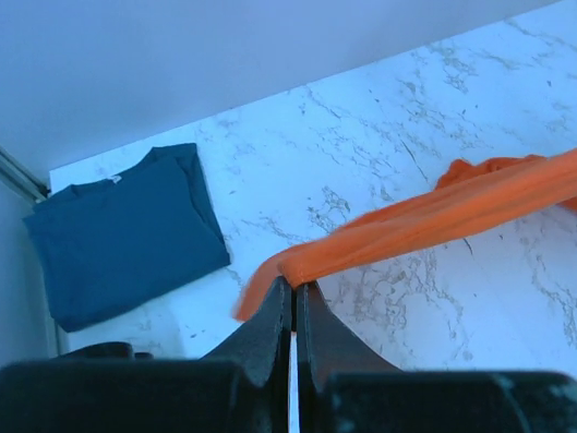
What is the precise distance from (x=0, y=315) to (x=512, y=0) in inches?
38.91

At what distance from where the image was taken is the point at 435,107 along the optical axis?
741 millimetres

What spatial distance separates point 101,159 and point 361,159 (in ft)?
1.473

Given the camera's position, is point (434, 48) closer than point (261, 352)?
No

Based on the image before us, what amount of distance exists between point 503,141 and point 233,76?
460mm

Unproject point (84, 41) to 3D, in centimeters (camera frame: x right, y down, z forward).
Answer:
(-27.6, -23.6, 58.8)

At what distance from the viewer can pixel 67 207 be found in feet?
2.204

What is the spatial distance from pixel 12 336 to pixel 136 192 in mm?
263

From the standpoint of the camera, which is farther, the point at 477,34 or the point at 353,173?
the point at 477,34

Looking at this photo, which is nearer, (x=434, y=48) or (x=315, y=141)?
(x=315, y=141)

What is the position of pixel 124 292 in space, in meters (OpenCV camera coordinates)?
(-0.229, 0.107, 0.600)

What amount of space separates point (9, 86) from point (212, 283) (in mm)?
392

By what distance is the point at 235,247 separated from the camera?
0.653m

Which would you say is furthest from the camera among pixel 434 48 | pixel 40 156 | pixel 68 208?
pixel 434 48

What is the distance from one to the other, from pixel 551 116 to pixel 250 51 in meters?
0.514

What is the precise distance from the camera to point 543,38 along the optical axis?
31.23 inches

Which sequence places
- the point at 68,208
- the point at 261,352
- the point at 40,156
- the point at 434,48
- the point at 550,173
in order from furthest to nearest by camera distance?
the point at 434,48
the point at 40,156
the point at 68,208
the point at 550,173
the point at 261,352

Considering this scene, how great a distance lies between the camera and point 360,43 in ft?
2.476

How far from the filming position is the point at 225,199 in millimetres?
694

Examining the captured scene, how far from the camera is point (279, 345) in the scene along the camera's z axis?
0.085 m

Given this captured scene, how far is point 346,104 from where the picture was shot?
2.507ft

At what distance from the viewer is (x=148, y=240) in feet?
2.099

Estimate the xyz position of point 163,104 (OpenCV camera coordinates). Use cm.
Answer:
(-20.8, -18.7, 72.0)
